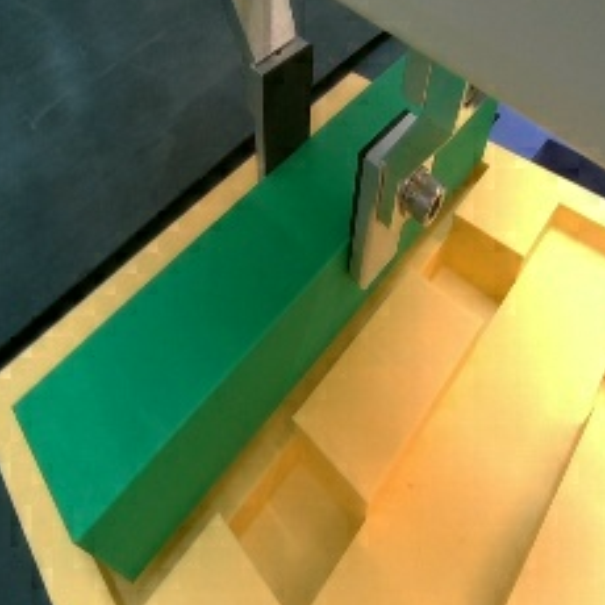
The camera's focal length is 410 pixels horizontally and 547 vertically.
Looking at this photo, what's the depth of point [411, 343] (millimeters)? The camera is 153 mm from point [411, 343].
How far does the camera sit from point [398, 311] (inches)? That's 6.3 in.
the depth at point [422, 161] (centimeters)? Roughly 10.9 cm from the viewpoint.
